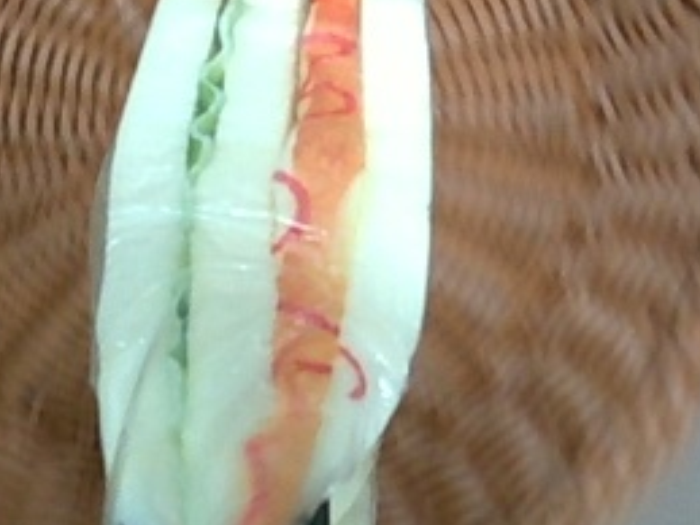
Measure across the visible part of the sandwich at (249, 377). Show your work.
Actual span ≈ 4.1 cm
Edge pixels: (95, 377), (406, 377)
Apparent span = 406 - 95 = 311 px
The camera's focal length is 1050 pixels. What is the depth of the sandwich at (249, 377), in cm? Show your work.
Distance from the camera = focal length * actual span / apparent span = 1050 * 4.1 / 311 = 13.8 cm
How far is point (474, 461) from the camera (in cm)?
29.0
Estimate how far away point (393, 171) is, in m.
0.156
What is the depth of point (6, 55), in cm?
29.7
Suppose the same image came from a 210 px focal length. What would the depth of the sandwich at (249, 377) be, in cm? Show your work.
Distance from the camera = focal length * actual span / apparent span = 210 * 4.1 / 311 = 2.8 cm
